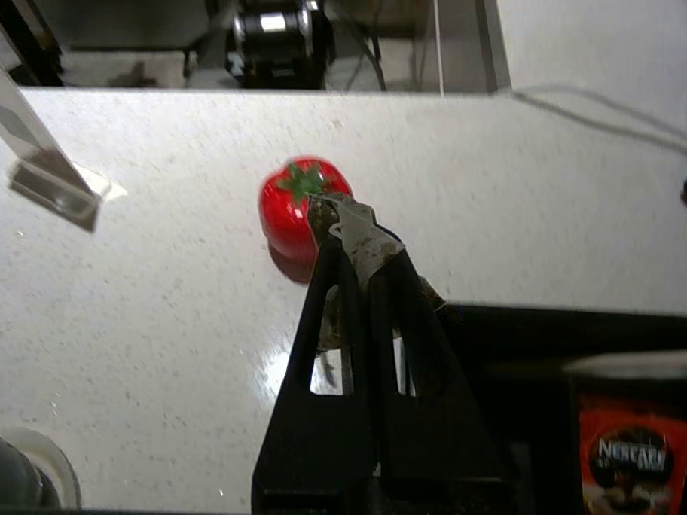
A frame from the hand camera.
is point (176,312) more distant from the lens than point (675,132)
Answer:
no
How far off is point (481,132) from whoever took this picture?
Answer:
46.8 centimeters
Tell which is farther away: point (478,321) or point (593,78).
Answer:
point (593,78)
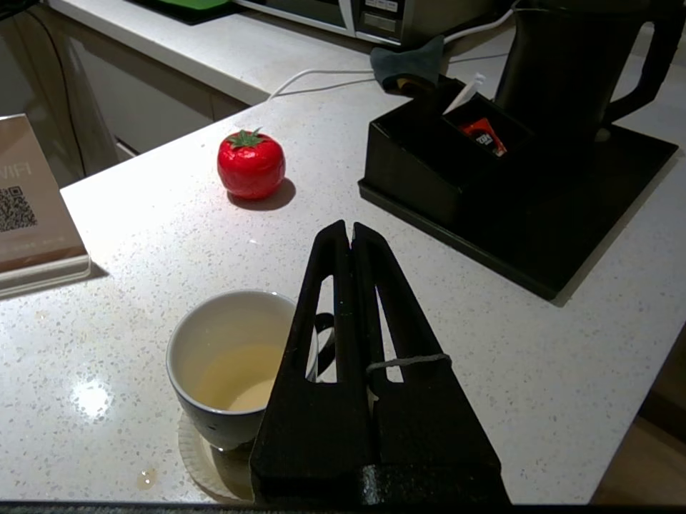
is point (287,22) more distant from the lens than point (17,156)
Answer:
yes
How far off is point (222,127) from whoever took this picture?
Answer:
65.2 centimeters
Tell which is farther away: point (444,268) or point (197,83).
Answer:
point (197,83)
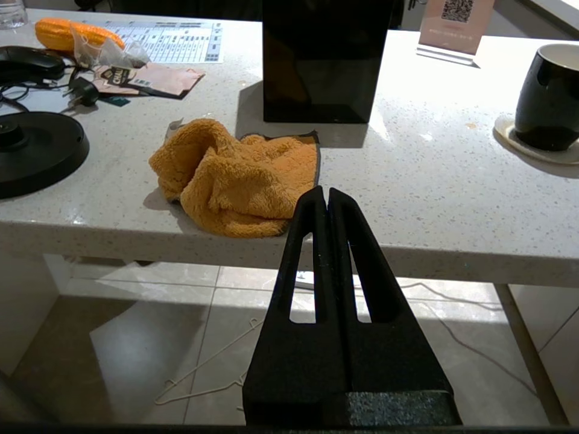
is the cup seen at (566,97) more distant from the lens than point (88,295)
Answer:
no
How far off is point (373,181) from whoever took this picture?
Answer:
39.7 centimeters
Tell which is farther away: point (473,194) or point (54,229).
Answer:
point (473,194)
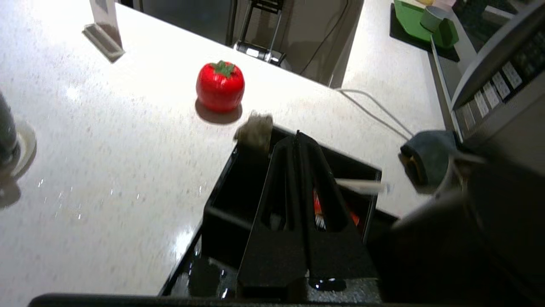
is point (58,167) more distant from the lens than point (15,286)
Answer:
yes
How far off is the tea bag seen at (254,129) from whoever took this picture?
Answer:
29.9 centimeters
Tell which is farther away: point (101,288) or point (437,30).
Answer:
point (437,30)
